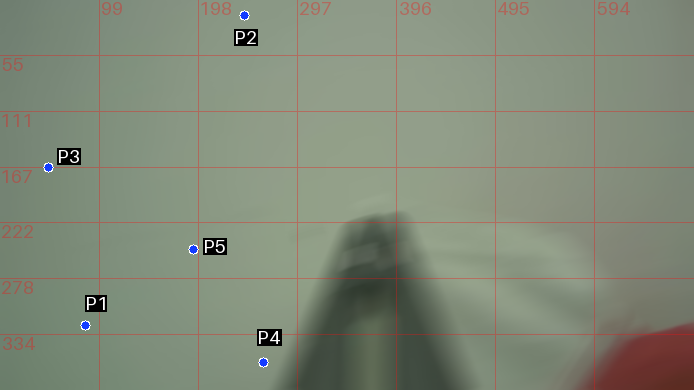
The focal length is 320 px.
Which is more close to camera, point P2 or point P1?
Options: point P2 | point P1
point P1
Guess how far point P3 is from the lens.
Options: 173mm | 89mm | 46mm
173mm
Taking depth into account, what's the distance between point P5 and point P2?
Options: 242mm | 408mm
242mm
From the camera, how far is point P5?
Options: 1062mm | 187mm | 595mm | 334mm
187mm
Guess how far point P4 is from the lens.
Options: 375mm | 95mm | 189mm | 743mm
189mm
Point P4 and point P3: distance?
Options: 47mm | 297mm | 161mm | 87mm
161mm
